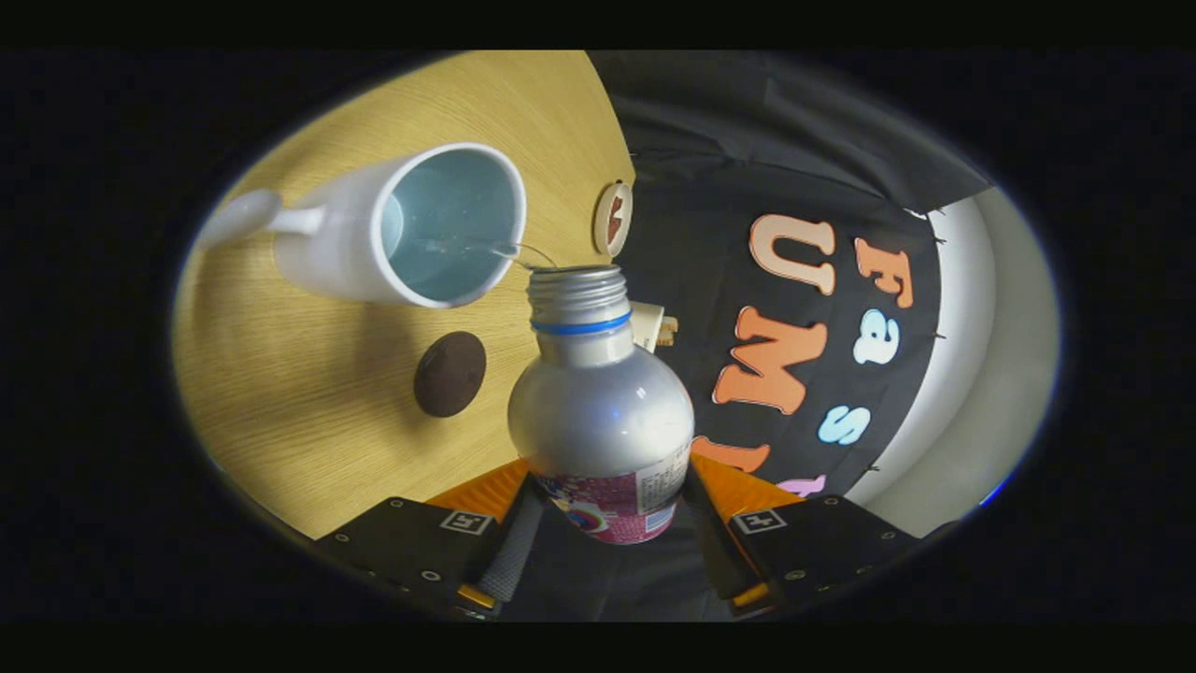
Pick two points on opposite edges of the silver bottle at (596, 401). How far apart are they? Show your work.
Physical size ≈ 6.6 cm
Opposite edges: (513, 388), (693, 418)
Size in the image = √((693 − 513)² + (418 − 388)²) = 182 px
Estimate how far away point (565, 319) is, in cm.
8.6
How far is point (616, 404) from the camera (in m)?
0.090
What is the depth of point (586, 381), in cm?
9.2
